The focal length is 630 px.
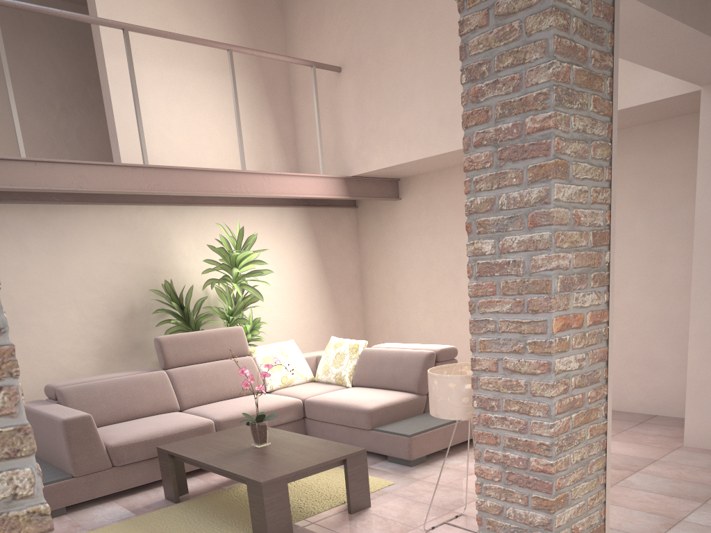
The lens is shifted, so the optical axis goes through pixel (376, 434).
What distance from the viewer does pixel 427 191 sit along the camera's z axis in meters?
6.39

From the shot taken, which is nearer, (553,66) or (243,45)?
(553,66)

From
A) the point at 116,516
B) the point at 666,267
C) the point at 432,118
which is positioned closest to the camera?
the point at 116,516

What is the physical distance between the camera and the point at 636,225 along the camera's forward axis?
195 inches

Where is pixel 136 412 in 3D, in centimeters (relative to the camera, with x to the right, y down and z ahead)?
(-176, -16, 462)

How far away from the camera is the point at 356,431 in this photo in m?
4.61

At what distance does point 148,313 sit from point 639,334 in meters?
4.27

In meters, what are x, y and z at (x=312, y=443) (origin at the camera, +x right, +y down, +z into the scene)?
(-0.39, 0.05, 3.76)

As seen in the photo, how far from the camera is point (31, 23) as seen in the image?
20.8ft

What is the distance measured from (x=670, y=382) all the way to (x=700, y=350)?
3.22ft

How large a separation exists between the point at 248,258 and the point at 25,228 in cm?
177

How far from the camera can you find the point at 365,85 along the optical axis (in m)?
5.77

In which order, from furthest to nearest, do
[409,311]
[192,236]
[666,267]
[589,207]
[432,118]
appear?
[409,311] > [192,236] > [432,118] > [666,267] > [589,207]

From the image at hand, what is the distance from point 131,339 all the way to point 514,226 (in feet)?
14.0

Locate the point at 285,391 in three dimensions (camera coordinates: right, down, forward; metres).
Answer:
(-0.77, -0.36, 5.30)

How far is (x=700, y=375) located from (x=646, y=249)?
4.41 feet

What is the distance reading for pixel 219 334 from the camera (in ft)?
17.2

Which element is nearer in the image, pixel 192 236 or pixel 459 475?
pixel 459 475

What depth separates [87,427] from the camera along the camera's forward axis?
3901 mm

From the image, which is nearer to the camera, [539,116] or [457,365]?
[539,116]

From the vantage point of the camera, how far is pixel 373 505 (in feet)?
12.0

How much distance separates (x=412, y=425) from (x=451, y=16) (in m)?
3.29

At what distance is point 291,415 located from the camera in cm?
494
